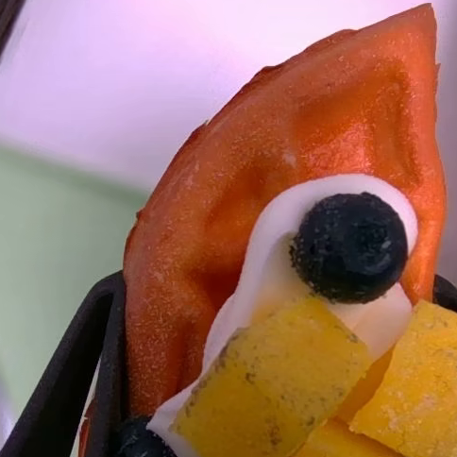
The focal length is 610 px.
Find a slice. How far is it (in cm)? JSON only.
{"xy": [288, 367], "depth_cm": 8.0}
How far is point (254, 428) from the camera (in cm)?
8.1
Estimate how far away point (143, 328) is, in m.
0.113
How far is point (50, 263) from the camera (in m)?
0.295
